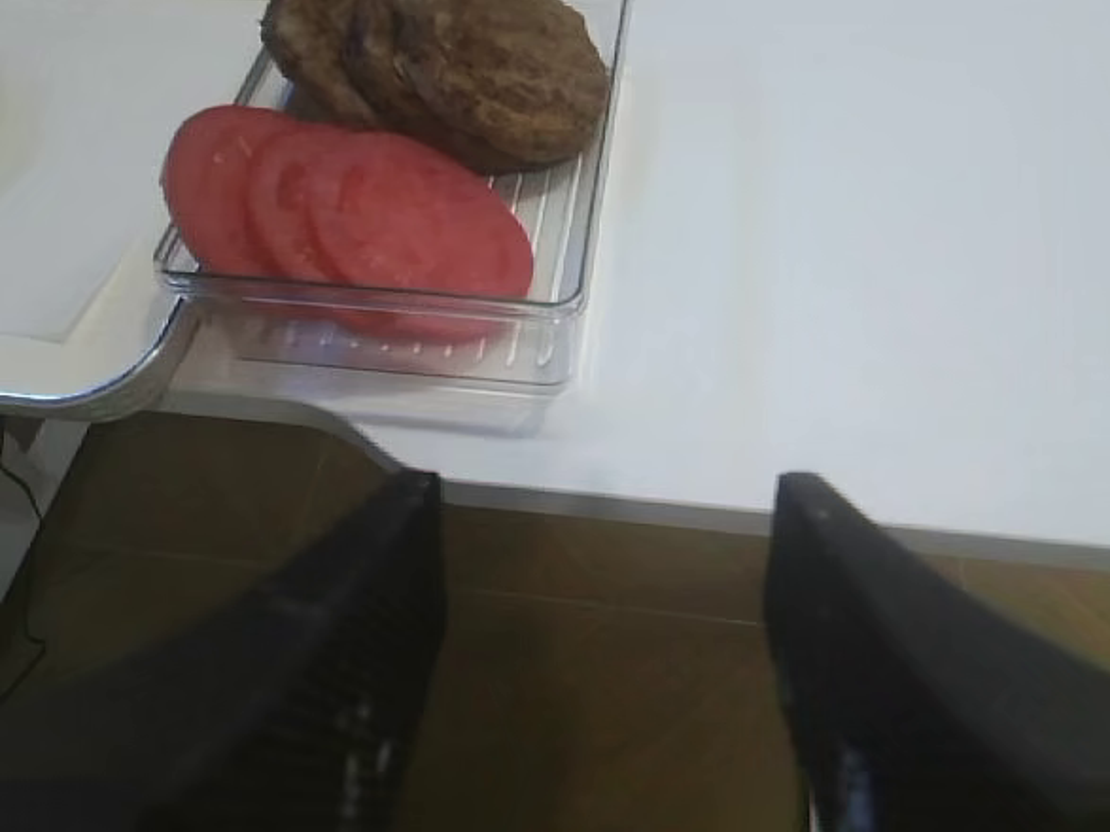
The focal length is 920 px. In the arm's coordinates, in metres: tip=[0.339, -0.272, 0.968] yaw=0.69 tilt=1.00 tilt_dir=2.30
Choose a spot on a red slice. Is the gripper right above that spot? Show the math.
Red slice: pixel (203, 180)
Where the gripper would land: (636, 777)
Gap right in the picture ≈ -0.132 m
Gap up in the picture ≈ 0.161 m
Picture right, in the arm's axes = (cos(yaw), sin(yaw)) = (cos(0.69), sin(0.69)) = (0.771, 0.637)
Picture up, in the arm's axes = (-sin(yaw), cos(yaw)) = (-0.637, 0.771)
Move = gap right × picture right + gap up × picture up = -0.132 × (0.771, 0.637) + 0.161 × (-0.637, 0.771) = (-0.204, 0.040) m
Target = tip + move = (0.339, -0.272) + (-0.204, 0.040) = (0.135, -0.232) m
Length of the move = √((-0.204)² + 0.040²) = 0.208 m
Lined up (within 0.02 m)? 0.208 ≥ 0.02, so no
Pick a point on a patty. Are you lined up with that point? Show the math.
Patty: pixel (498, 55)
Where the gripper would land: (636, 777)
Gap right in the picture ≈ -0.049 m
Gap up in the picture ≈ 0.249 m
Picture right, in the arm's axes = (cos(yaw), sin(yaw)) = (cos(0.69), sin(0.69)) = (0.771, 0.637)
Picture up, in the arm's axes = (-sin(yaw), cos(yaw)) = (-0.637, 0.771)
Move = gap right × picture right + gap up × picture up = -0.049 × (0.771, 0.637) + 0.249 × (-0.637, 0.771) = (-0.196, 0.161) m
Target = tip + move = (0.339, -0.272) + (-0.196, 0.161) = (0.143, -0.111) m
Length of the move = √((-0.196)² + 0.161²) = 0.254 m
Lined up (within 0.02 m)? 0.254 ≥ 0.02, so no
